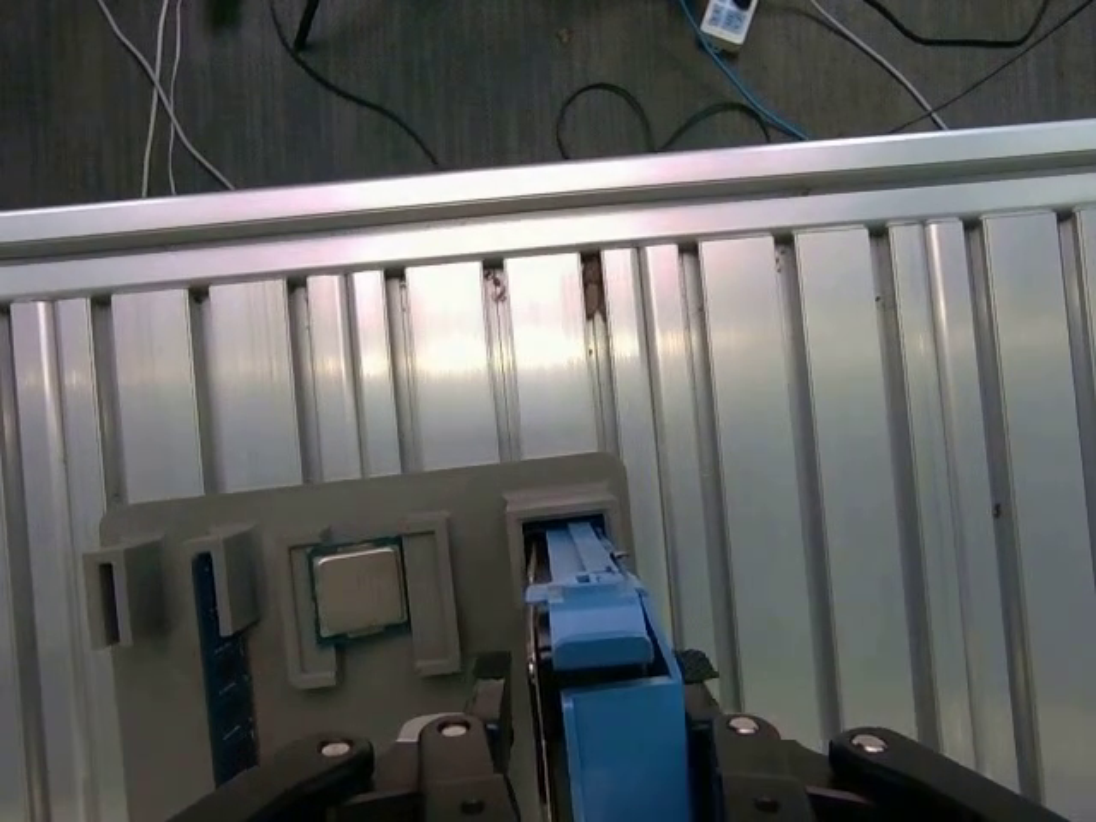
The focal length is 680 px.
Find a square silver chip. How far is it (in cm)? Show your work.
Pixel: (360, 583)
Endpoints: (316, 596), (402, 584)
Span in pixels = √((402 − 316)² + (596 − 584)²) = 87 px
Physical span ≈ 3.2 cm
Distance from the camera = focal length × physical span ÷ span in pixels = 680 × 3.2 ÷ 87 = 25.0 cm
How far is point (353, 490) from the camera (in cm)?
26.5
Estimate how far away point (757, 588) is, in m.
0.28
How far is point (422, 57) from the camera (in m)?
1.12
